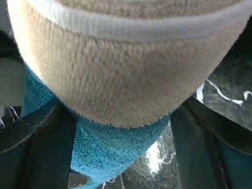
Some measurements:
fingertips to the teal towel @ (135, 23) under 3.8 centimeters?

no

